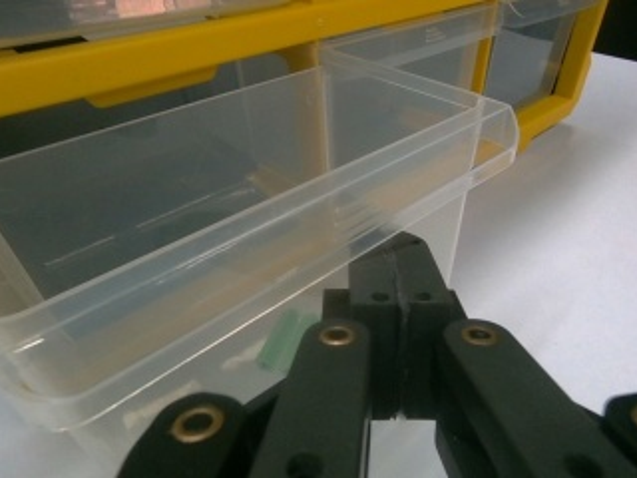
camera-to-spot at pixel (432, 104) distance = 4 inches
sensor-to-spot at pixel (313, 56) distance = 6 inches
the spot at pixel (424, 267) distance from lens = 3 inches
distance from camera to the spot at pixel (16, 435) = 6 inches
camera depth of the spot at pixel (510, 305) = 8 inches
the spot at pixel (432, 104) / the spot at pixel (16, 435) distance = 7 inches
